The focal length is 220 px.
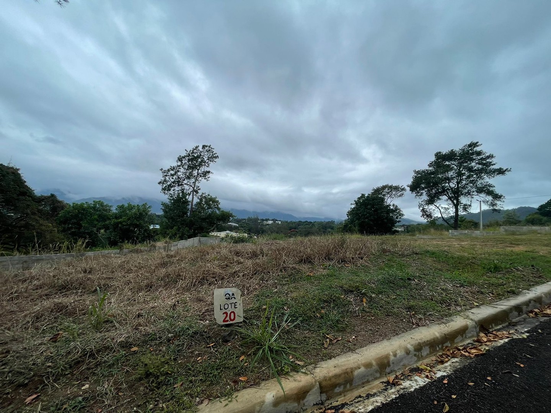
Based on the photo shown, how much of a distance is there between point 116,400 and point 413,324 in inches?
101

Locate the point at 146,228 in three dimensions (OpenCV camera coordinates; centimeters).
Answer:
(-965, 167, 1678)

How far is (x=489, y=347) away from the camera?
210cm

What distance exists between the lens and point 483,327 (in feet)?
7.83

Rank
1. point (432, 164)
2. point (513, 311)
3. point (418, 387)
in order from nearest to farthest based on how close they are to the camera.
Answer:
point (418, 387)
point (513, 311)
point (432, 164)

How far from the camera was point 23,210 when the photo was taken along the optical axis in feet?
38.9

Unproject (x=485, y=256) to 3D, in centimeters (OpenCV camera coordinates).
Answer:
(485, 114, 518)

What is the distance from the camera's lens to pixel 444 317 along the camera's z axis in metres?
2.42

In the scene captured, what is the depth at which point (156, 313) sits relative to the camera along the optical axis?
2404 mm

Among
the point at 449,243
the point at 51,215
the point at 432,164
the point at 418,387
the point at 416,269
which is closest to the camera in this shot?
the point at 418,387

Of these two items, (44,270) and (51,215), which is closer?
(44,270)

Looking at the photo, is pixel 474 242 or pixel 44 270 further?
pixel 474 242

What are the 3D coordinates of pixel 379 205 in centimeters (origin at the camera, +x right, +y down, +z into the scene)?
(1023, -13, 2211)

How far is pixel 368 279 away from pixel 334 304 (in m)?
0.88

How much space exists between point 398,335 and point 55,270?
17.2 ft

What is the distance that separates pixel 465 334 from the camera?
2246 mm

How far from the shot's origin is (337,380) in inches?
63.0

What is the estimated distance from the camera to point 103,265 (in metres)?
4.18

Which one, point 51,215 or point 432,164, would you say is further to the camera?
point 432,164

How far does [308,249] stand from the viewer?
4.50m

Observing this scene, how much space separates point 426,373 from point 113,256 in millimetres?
6204

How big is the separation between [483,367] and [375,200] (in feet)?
72.6

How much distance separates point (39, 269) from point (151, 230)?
1472 centimetres
